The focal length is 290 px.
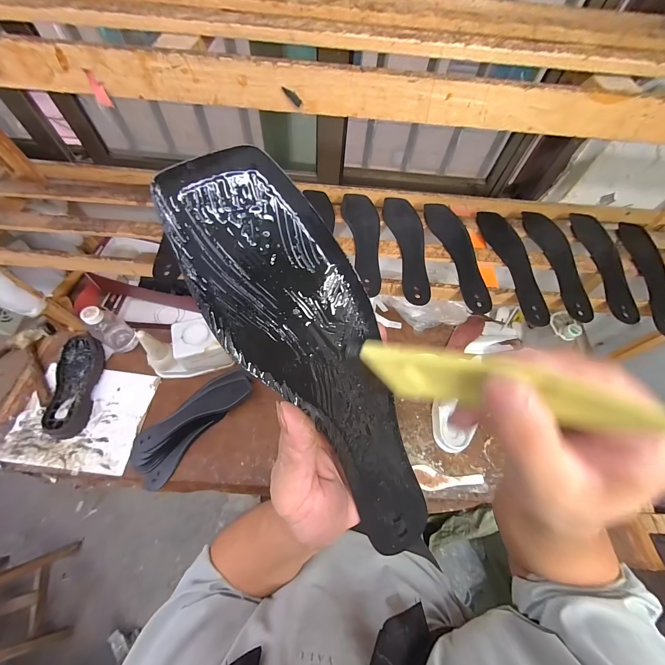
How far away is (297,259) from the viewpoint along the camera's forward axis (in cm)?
14.3

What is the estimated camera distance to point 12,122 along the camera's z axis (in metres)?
0.735

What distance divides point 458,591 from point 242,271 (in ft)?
3.801

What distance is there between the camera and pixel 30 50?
26.3 cm

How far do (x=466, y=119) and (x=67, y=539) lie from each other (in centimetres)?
181.7

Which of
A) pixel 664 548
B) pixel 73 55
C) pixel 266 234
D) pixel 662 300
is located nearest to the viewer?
pixel 266 234

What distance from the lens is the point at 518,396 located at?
11.9 centimetres

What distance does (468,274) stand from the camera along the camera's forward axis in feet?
1.756

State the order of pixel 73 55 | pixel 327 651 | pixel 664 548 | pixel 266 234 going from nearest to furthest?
1. pixel 266 234
2. pixel 327 651
3. pixel 73 55
4. pixel 664 548

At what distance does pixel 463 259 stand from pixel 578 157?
37.4cm

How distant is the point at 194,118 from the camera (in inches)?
28.42

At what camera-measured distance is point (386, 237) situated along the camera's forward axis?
576 millimetres

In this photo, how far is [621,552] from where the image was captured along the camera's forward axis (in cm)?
62.2

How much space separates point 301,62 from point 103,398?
83.0cm

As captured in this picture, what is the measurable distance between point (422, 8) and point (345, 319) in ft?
1.445

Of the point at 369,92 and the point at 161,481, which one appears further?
the point at 161,481

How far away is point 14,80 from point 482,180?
2.786ft

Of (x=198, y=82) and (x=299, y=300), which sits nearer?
(x=299, y=300)

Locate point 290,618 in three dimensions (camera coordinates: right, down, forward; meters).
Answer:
(-0.036, 0.244, 0.244)

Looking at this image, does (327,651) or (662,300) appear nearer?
(327,651)

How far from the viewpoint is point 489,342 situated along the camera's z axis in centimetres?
83.1

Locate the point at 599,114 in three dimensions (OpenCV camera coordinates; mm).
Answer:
(263, -216, 283)

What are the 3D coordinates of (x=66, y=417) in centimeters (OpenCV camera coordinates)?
(-62.9, 20.1, 67.8)
